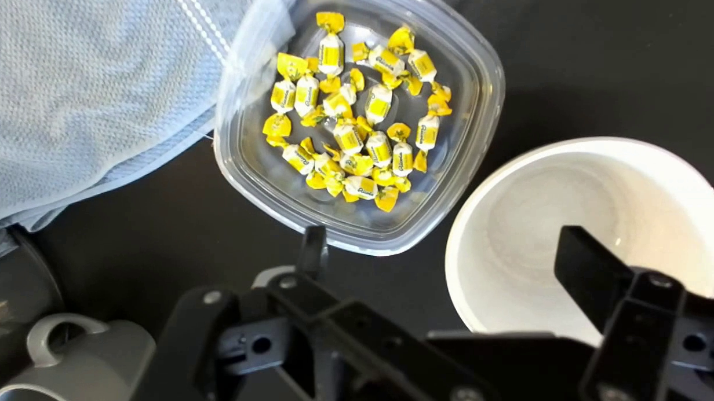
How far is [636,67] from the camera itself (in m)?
0.289

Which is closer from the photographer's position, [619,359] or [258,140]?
[619,359]

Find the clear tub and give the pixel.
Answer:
[494, 89]

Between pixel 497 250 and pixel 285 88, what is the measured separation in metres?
0.206

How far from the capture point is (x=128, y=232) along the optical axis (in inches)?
15.42

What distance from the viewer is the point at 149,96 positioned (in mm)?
331

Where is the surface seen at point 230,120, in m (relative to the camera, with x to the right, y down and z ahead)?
(-0.086, -0.054, 0.290)

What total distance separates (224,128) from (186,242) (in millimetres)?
144

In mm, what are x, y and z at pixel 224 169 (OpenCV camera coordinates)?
(-91, -21, 294)

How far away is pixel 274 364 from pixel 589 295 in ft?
0.329

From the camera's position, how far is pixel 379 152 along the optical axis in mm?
316

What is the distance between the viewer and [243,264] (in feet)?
1.264

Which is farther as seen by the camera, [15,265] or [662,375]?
[15,265]

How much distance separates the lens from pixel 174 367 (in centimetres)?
8.5

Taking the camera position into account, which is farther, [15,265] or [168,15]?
[15,265]

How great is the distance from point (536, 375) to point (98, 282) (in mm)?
439

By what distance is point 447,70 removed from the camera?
30.0 centimetres

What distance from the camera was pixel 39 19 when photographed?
32.3 centimetres
